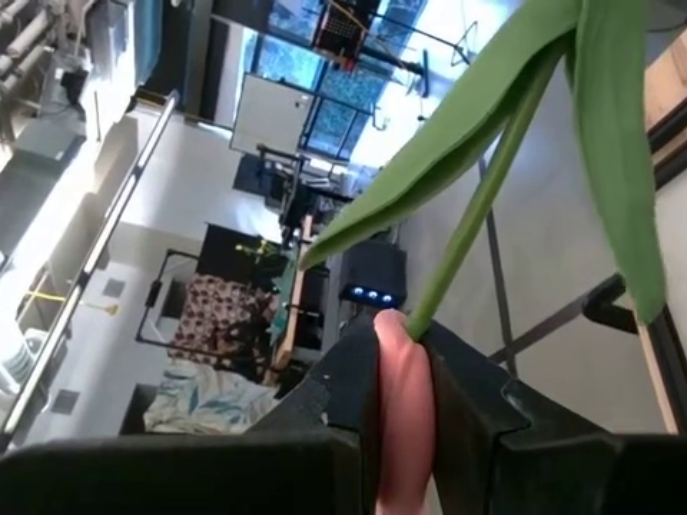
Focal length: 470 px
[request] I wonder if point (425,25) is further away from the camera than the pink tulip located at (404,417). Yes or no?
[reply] yes
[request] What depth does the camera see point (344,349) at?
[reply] around 0.09 meters
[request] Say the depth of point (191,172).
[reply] around 5.05 meters
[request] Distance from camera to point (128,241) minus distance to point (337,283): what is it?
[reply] around 0.85 meters
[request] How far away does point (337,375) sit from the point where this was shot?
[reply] around 0.08 meters
